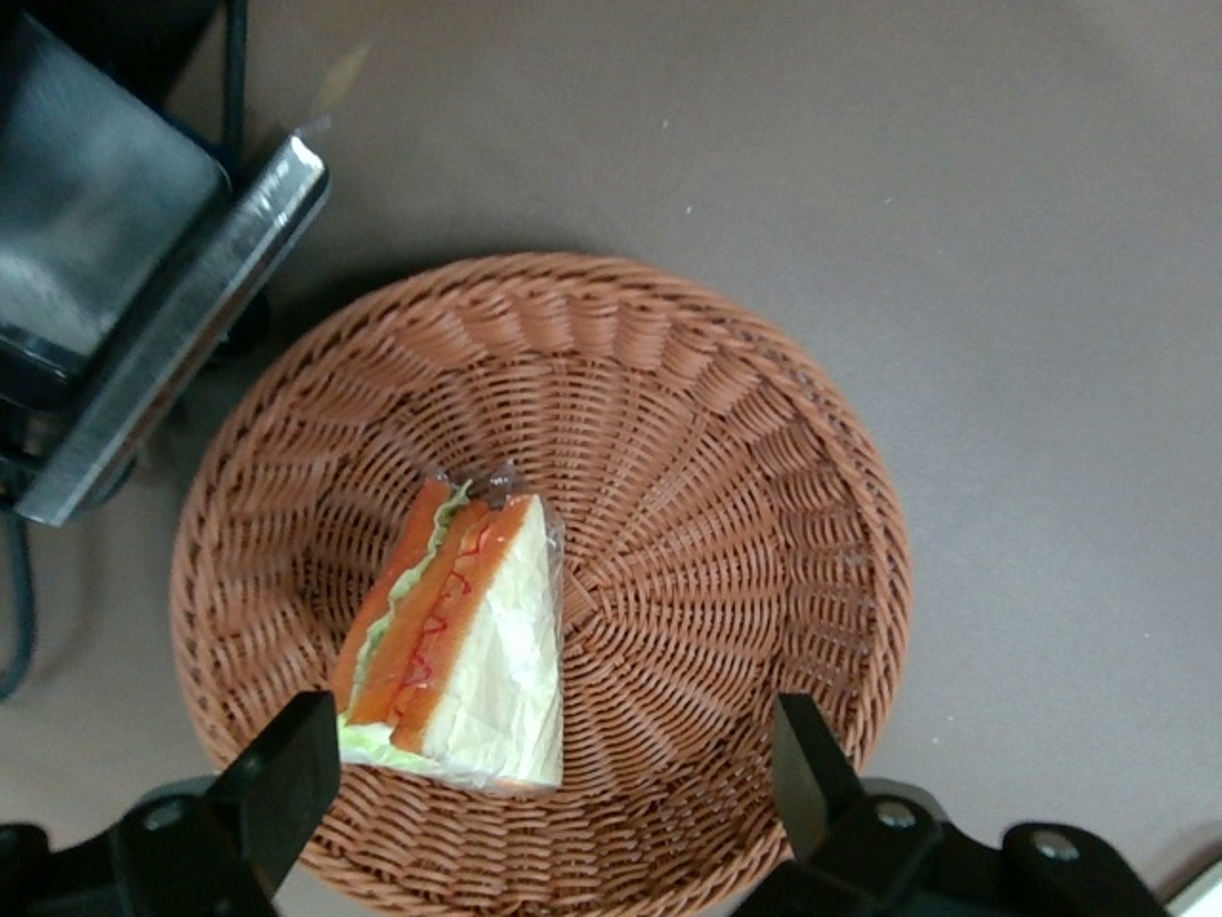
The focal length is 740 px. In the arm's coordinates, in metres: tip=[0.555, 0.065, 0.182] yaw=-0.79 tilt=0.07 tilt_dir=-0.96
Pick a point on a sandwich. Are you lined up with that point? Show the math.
Sandwich: at (447, 667)
Where the gripper would land: (559, 536)
Gap right in the image ≈ -0.037 m
Gap up in the image ≈ -0.021 m
Image right, in the arm's axes = (cos(yaw), sin(yaw)) = (cos(-0.79), sin(-0.79)) = (0.704, -0.710)
Image up, in the arm's axes = (-sin(yaw), cos(yaw)) = (0.710, 0.704)
Move = gap right · image right + gap up · image up = -0.037 · (0.704, -0.710) + (-0.021) · (0.710, 0.704) = (-0.041, 0.011) m
Goal = tip + move = (0.555, 0.065) + (-0.041, 0.011) = (0.514, 0.076) m
Length of the move = √((-0.041)² + 0.011²) = 0.042 m
Lined up (within 0.02 m)? 0.042 ≥ 0.02, so no
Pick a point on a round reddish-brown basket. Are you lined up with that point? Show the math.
Round reddish-brown basket: at (715, 482)
Where the gripper would land: (559, 536)
Gap right in the image ≈ 0.068 m
Gap up in the image ≈ 0.017 m
Image right, in the arm's axes = (cos(yaw), sin(yaw)) = (cos(-0.79), sin(-0.79)) = (0.704, -0.710)
Image up, in the arm's axes = (-sin(yaw), cos(yaw)) = (0.710, 0.704)
Move = gap right · image right + gap up · image up = 0.068 · (0.704, -0.710) + 0.017 · (0.710, 0.704) = (0.060, -0.036) m
Goal = tip + move = (0.555, 0.065) + (0.060, -0.036) = (0.615, 0.029) m
Length of the move = √(0.060² + (-0.036)²) = 0.070 m
Lined up (within 0.02 m)? 0.070 ≥ 0.02, so no
